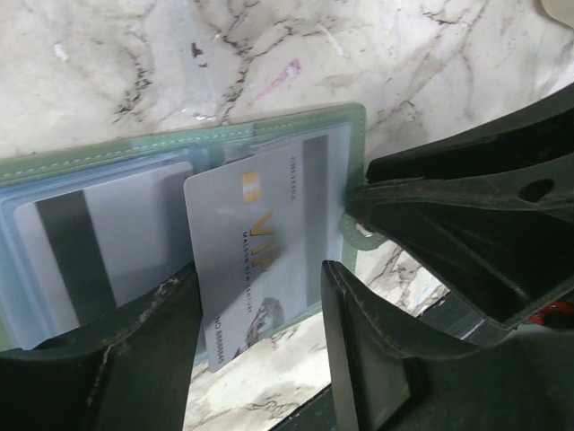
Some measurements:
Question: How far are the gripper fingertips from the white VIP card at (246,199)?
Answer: 1.1 in.

